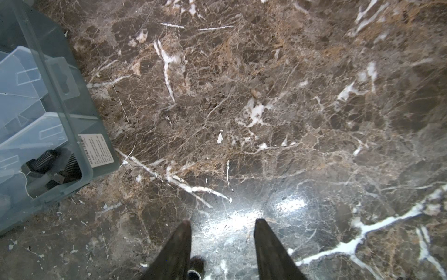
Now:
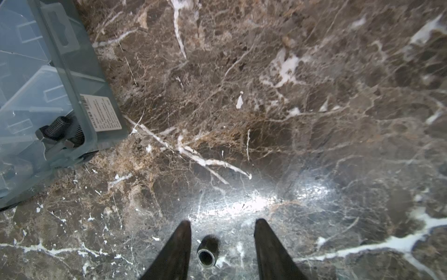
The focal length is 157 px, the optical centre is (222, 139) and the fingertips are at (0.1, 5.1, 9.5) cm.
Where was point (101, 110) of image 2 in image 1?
[96, 146]
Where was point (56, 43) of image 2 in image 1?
[58, 91]
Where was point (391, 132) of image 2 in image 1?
[332, 161]
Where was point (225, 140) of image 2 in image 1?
[208, 169]
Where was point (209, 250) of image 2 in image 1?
[196, 270]
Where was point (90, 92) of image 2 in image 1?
[86, 131]
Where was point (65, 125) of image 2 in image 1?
[53, 158]
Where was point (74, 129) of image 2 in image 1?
[62, 162]
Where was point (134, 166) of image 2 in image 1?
[124, 195]
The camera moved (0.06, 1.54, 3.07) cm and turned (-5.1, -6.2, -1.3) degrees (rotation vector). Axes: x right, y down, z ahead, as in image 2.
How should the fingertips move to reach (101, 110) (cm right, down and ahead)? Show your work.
Same point in image 1: (96, 146)
Lens distortion: small
Without the rotation = (96, 146) rotated by (5.1, 6.2, 1.3) degrees = (122, 130)
Parallax in x = 122 − 101 = 21 px
Pixels from centre = 122 − 222 = -100 px
Depth = (focal length × move right − pixels from centre × move ahead) / parallax = (157 × 0.06 − (-100) × 3.07) / 21 = (9.42 − (-307)) / 21 = 316.42 / 21 = 15.1 cm
Right of the camera ≈ -11.7 cm
Down from the camera ≈ -2.6 cm
Offset = (right, down, depth) − fingertips = (-11.7, -2.6, 15.1) − (0.1, 5.1, 9.5) = (-11.8, -7.7, 5.6) cm
Is that point where the fingertips would close? no
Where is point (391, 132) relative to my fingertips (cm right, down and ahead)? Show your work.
Same point in image 1: (332, 161)
Lens distortion: small
Without the rotation = (332, 161) rotated by (5.1, 6.2, 1.3) degrees = (358, 151)
Parallax in x = 358 − 391 = -33 px
Pixels from centre = 358 − 222 = 136 px
Depth = (focal length × move right − pixels from centre × move ahead) / parallax = (157 × 0.06 − 136 × 3.07) / (-33) = (9.42 − 417.52) / (-33) = -408.1 / (-33) = 12.4 cm
Right of the camera = (x − centre x) × depth / focal length = (391 − 222) × 12.4 / 157 = 13.3 cm
Down from the camera = (y − centre y) × depth / focal length = (132 − 139) × 12.4 / 157 = -0.6 cm
Offset = (right, down, depth) − fingertips = (13.3, -0.6, 12.4) − (0.1, 5.1, 9.5) = (13.2, -5.7, 2.9) cm
Is that point where the fingertips would close? no
